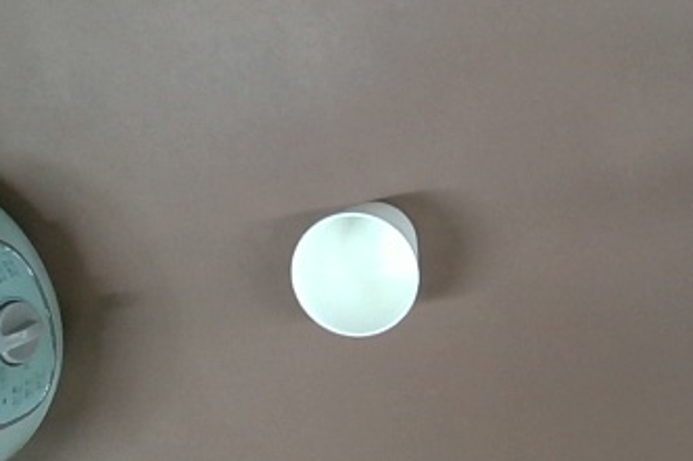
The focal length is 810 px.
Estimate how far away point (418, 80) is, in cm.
53.7
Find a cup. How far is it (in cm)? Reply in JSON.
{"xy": [355, 261], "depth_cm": 47.9}
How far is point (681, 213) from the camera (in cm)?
54.0
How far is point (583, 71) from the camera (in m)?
0.526
